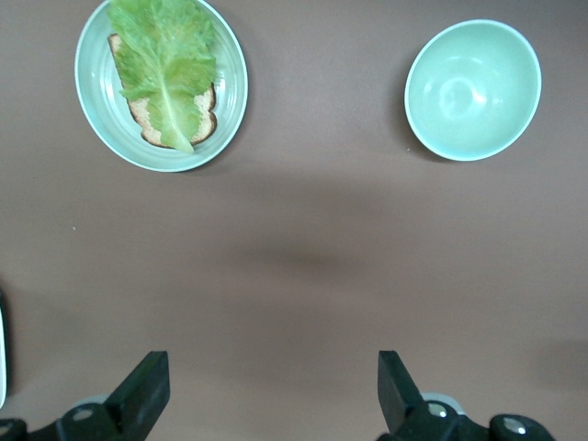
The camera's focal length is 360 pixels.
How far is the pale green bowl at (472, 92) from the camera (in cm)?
36.5
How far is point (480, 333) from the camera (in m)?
0.481
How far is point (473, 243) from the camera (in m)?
0.451
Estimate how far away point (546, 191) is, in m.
0.429
